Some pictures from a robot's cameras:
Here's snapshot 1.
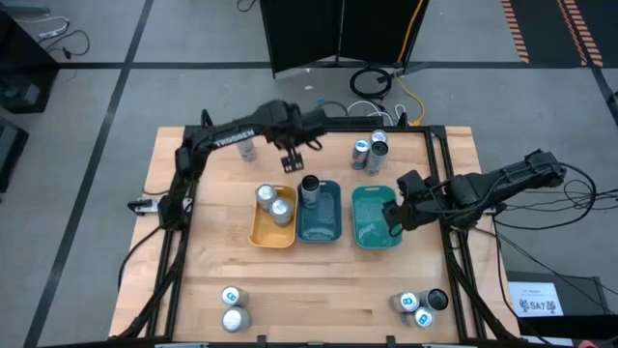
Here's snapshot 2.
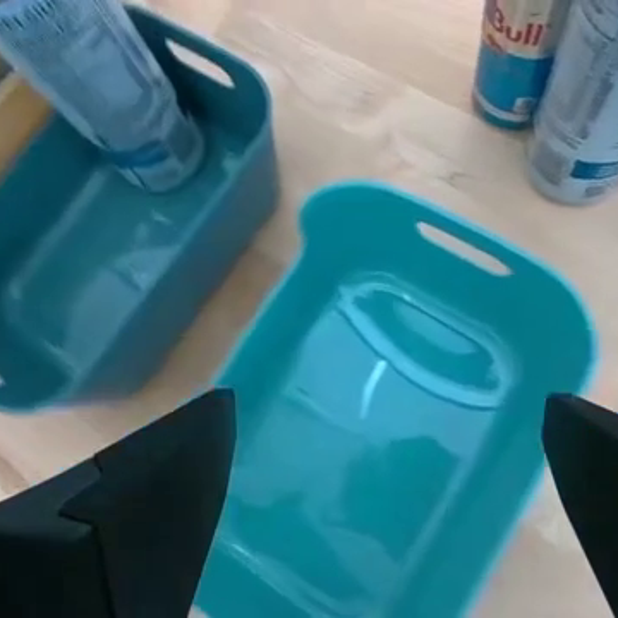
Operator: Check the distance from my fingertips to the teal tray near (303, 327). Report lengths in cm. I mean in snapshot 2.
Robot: 20.3
